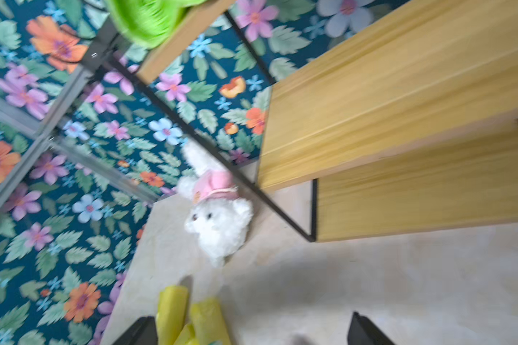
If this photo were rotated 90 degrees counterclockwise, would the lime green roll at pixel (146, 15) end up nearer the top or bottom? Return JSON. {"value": "bottom"}
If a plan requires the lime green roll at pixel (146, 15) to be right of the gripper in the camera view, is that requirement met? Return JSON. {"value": "no"}
